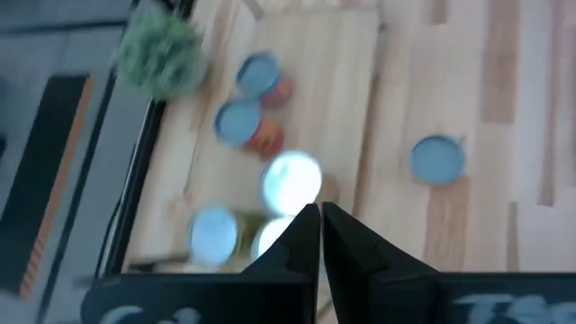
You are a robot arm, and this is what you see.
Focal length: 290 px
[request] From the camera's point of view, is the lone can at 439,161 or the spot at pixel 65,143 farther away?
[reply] The spot at pixel 65,143.
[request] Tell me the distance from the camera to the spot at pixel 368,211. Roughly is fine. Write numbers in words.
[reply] Forty-one centimetres.
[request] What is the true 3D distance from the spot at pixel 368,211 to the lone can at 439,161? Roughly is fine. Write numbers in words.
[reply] Eleven centimetres.
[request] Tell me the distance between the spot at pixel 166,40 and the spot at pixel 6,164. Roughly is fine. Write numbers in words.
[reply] Two hundred sixty-one centimetres.
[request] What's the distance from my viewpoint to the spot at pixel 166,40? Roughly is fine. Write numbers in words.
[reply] Forty-five centimetres.
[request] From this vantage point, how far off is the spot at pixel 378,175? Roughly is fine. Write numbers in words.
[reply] Forty-two centimetres.
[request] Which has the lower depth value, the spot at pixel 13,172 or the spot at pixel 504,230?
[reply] The spot at pixel 504,230.
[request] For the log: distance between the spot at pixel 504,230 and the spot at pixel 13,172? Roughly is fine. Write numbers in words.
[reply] Two hundred ninety centimetres.
